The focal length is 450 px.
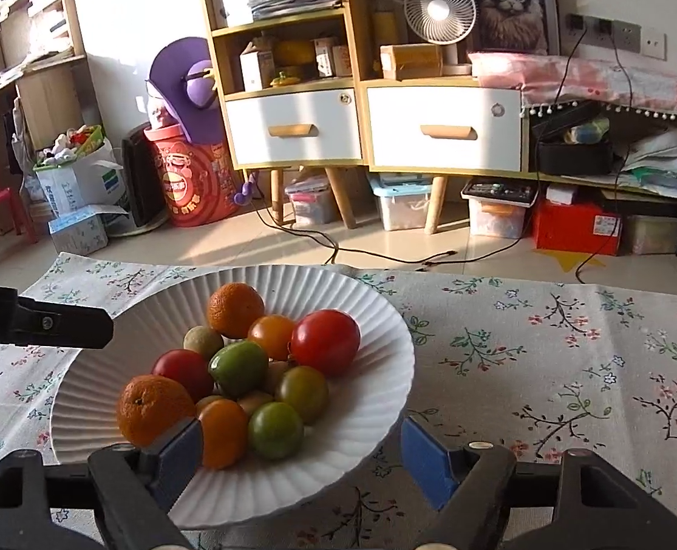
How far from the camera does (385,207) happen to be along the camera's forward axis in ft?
3.813

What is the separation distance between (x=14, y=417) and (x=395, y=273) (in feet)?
1.046

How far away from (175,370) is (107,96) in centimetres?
170.1

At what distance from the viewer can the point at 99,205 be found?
1433 millimetres

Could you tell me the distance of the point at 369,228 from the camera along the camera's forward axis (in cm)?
122.0

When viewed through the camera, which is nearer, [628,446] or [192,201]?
[628,446]

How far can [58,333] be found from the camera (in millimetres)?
153

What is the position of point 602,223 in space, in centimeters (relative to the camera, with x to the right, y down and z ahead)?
(62.9, -13.7, 94.4)

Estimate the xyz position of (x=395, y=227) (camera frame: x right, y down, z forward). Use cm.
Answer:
(15.1, -12.5, 119.0)

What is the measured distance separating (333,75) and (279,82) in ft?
0.482

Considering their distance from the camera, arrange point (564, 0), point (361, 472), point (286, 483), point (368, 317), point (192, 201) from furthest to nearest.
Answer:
point (192, 201) → point (564, 0) → point (368, 317) → point (361, 472) → point (286, 483)

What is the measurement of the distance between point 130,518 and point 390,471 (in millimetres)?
172

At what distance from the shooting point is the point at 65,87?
1474 mm

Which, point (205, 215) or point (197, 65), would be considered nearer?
point (197, 65)

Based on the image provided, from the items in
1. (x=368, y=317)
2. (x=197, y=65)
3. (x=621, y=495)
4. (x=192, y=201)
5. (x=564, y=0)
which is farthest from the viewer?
(x=192, y=201)

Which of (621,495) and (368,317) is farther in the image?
(368,317)

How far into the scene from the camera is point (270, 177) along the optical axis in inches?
49.89

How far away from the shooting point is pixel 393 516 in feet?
0.598

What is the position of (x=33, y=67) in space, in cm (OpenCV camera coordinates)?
(-108.7, -80.2, 125.3)

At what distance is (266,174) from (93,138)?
726mm

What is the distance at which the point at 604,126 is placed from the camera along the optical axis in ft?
2.672

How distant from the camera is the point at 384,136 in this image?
1030 millimetres

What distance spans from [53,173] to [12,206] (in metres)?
0.480
